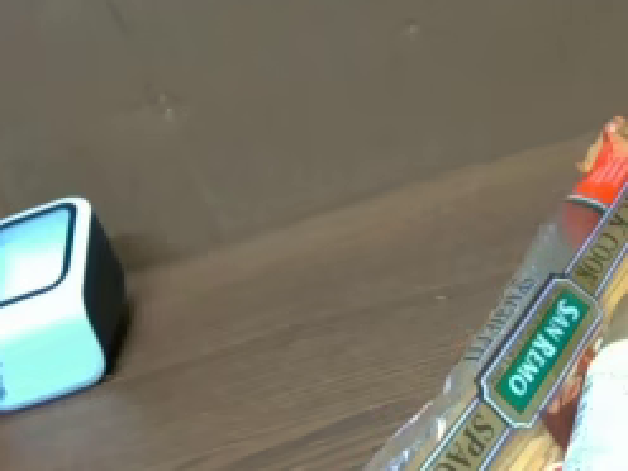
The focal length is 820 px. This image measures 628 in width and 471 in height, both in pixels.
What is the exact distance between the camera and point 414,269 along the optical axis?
1.691ft

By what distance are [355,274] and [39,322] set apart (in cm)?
19.9

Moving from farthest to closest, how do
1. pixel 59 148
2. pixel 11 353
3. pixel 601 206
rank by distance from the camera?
pixel 59 148
pixel 11 353
pixel 601 206

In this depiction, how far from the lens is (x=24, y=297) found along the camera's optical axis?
1.746ft

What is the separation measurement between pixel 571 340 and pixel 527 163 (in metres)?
0.294

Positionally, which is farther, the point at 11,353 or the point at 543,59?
the point at 543,59

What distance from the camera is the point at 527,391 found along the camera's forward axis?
0.294 m

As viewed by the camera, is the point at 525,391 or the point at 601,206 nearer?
the point at 525,391

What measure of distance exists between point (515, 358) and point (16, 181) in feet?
1.571

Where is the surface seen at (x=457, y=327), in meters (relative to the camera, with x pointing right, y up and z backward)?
(0.078, -0.050, -0.443)

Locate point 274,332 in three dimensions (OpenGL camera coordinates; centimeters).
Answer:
(-2.3, -5.9, -50.9)

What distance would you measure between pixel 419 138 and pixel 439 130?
1.6cm

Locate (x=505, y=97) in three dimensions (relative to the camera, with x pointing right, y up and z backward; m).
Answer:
(0.143, 0.102, -0.600)

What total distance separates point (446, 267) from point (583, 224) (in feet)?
0.485

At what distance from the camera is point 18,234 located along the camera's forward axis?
1.906 ft

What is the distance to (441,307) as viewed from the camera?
466 millimetres

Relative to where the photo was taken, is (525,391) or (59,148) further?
(59,148)

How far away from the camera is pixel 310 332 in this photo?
49.4 centimetres

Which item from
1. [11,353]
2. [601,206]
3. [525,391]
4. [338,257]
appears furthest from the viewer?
[338,257]

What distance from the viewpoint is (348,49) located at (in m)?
0.592

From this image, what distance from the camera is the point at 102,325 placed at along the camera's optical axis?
545 millimetres

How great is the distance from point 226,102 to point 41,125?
0.144 metres

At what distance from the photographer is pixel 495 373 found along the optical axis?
0.294 m
